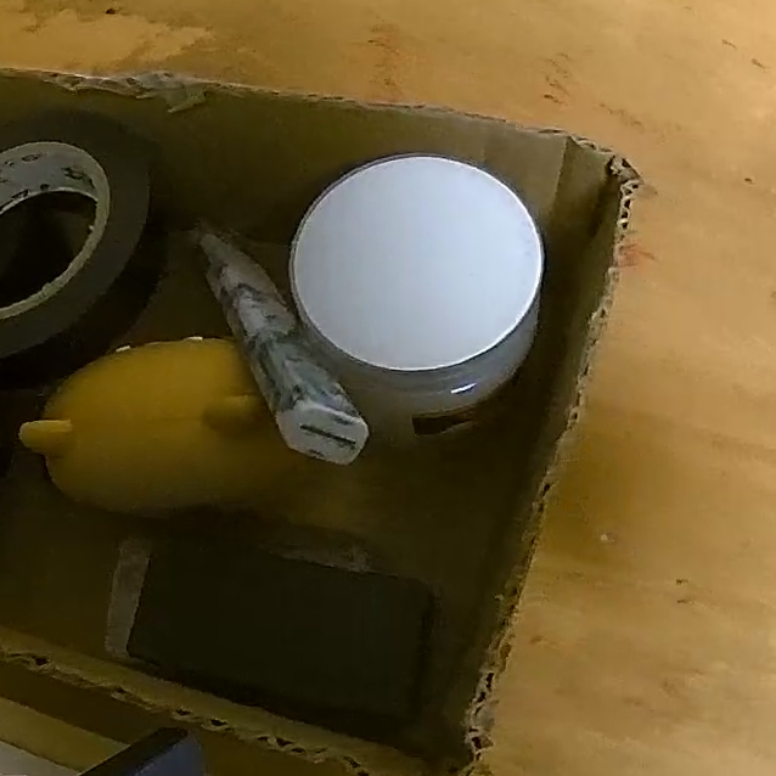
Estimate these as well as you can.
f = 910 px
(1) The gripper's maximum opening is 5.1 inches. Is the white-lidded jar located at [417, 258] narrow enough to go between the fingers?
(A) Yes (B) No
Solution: (A)
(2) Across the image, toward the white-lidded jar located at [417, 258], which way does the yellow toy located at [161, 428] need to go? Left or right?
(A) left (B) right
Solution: (B)
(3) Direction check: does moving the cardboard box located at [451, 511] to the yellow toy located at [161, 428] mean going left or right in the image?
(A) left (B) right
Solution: (A)
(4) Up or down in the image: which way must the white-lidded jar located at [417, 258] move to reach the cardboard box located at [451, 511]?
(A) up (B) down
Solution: (B)
